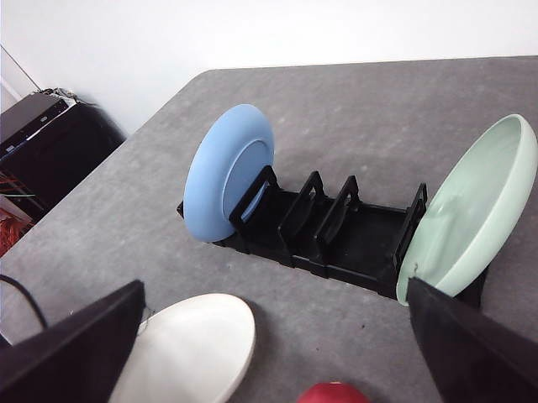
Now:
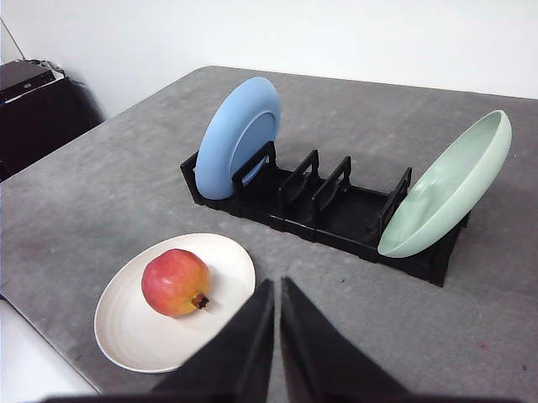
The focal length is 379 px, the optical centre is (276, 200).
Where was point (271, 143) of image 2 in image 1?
[267, 167]
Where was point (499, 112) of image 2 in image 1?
[517, 118]
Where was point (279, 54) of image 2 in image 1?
[274, 47]
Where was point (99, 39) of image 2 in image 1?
[98, 60]
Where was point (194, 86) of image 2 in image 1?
[194, 98]
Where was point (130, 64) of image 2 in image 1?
[133, 80]
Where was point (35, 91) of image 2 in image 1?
[52, 123]
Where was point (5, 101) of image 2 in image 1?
[26, 138]
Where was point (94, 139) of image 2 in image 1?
[103, 176]
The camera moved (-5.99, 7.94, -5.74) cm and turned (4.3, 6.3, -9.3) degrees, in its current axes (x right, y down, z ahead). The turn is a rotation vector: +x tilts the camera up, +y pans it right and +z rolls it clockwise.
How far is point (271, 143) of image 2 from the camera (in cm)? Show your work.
Match in image 1: (267, 167)
Lens distortion: small
Without the rotation = (267, 167) rotated by (-4.3, -6.3, 9.3) degrees = (228, 191)
Parallax in y = 191 - 143 = 48 px
Pixels from centre = 191 - 200 = -9 px
Depth = (focal length * move down - pixels from centre * move ahead) / parallax = (379 * 7.94 - (-9) * (-5.74)) / 48 = (3009.26 - 51.66) / 48 = 2957.6 / 48 = 61.6 cm
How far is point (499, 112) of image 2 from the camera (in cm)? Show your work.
Match in image 1: (517, 118)
Lens distortion: small
Without the rotation = (517, 118) rotated by (-4.3, -6.3, 9.3) degrees = (467, 185)
Parallax in y = 185 - 112 = 73 px
Pixels from centre = 185 - 200 = -15 px
Depth = (focal length * move down - pixels from centre * move ahead) / parallax = (379 * 7.94 - (-15) * (-5.74)) / 73 = (3009.26 - 86.1) / 73 = 2923.16 / 73 = 40.0 cm
